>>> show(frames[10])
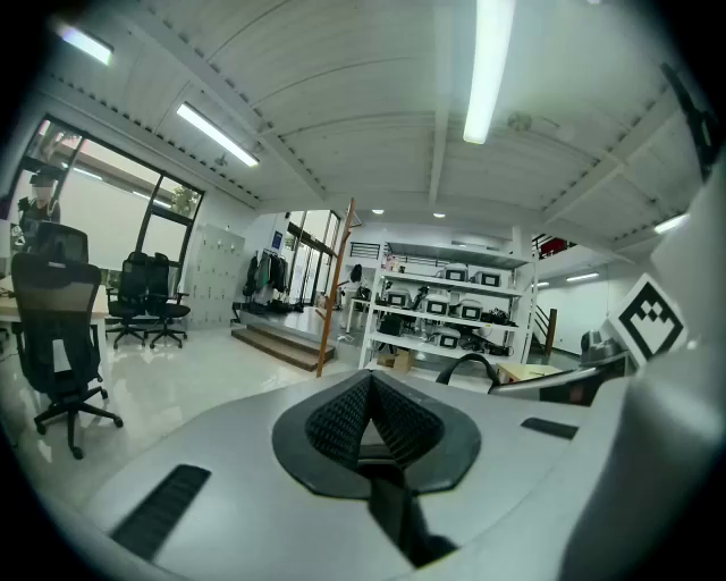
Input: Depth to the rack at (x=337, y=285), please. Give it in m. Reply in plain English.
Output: 1.02 meters or so.
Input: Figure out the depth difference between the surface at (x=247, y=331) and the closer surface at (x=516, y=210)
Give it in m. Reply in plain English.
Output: Around 0.67 meters, I think.
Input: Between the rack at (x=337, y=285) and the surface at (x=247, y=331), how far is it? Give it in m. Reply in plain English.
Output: That's roughly 2.74 meters.
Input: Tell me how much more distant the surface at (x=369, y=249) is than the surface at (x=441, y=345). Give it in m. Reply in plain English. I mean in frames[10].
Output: About 6.39 meters further away.
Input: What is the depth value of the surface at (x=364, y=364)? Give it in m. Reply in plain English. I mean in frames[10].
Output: 2.24 meters.
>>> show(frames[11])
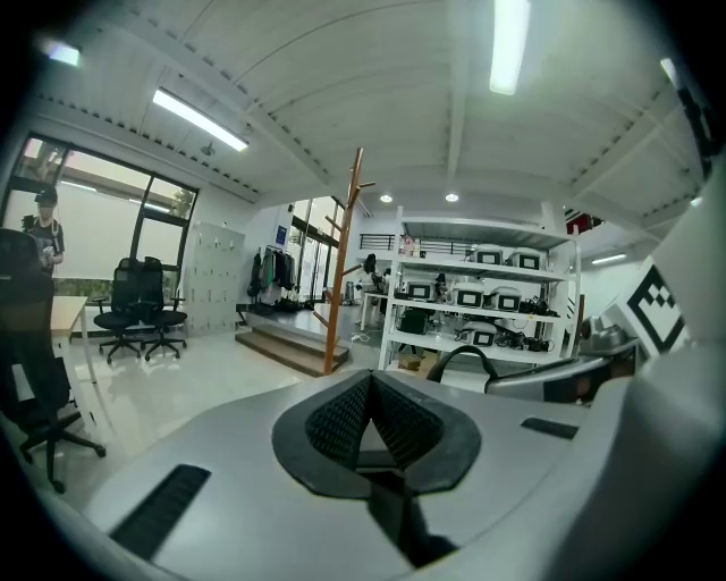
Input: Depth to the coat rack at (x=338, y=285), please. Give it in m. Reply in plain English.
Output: It's 0.65 meters away.
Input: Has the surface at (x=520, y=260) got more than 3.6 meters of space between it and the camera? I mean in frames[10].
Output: No.
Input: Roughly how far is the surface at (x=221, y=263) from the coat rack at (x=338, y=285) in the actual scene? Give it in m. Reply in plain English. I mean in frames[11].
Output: Around 3.03 meters.
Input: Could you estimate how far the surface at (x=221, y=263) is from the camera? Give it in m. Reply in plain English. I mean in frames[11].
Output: About 2.46 meters.
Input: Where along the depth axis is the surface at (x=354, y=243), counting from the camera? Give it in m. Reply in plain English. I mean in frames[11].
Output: 7.91 meters.
